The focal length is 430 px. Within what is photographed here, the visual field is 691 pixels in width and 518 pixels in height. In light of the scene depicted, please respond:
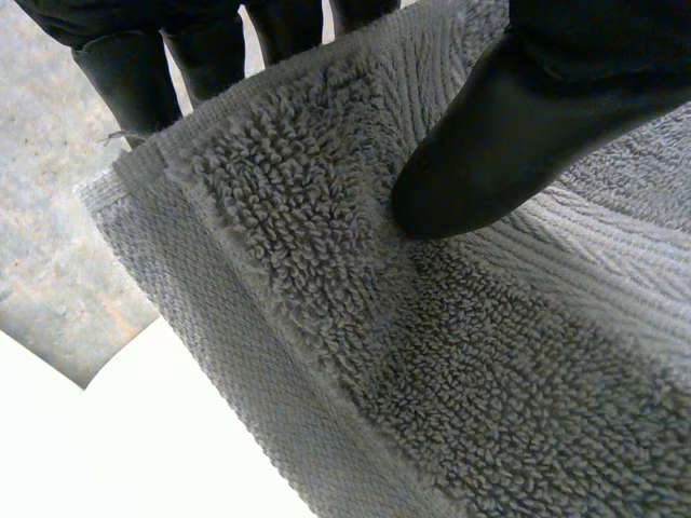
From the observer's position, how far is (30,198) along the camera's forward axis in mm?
468

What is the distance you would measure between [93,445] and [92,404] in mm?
102

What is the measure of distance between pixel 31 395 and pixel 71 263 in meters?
0.15

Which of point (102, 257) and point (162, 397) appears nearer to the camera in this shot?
point (162, 397)

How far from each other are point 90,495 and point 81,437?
11.8 cm

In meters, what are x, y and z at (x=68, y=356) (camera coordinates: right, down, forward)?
(-0.346, 0.117, 0.523)

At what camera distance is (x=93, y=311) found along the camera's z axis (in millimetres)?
520

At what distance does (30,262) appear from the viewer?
483 mm

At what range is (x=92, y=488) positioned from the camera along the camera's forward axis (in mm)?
308

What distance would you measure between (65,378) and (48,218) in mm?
193

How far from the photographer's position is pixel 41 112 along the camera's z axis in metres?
0.45

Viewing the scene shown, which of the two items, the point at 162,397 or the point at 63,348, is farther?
the point at 63,348

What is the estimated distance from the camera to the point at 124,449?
32.4 centimetres

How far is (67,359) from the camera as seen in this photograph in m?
0.52

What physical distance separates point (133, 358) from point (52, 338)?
118mm

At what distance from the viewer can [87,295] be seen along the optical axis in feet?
1.69

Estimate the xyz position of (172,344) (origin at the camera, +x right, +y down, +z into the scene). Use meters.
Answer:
(-0.179, 0.085, 0.434)

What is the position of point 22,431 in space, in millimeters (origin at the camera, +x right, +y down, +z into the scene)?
(-301, 157, 390)

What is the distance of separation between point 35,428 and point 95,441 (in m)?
0.09

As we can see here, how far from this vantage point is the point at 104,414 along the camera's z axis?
406mm
